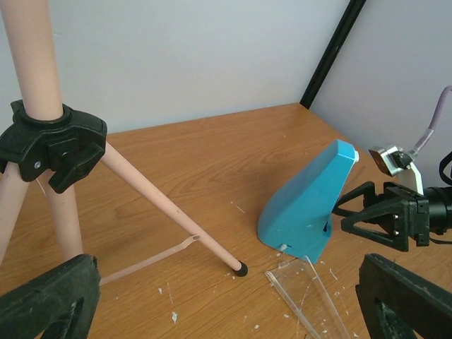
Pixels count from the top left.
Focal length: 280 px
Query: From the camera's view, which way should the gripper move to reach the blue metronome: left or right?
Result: right
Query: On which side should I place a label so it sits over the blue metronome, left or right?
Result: right
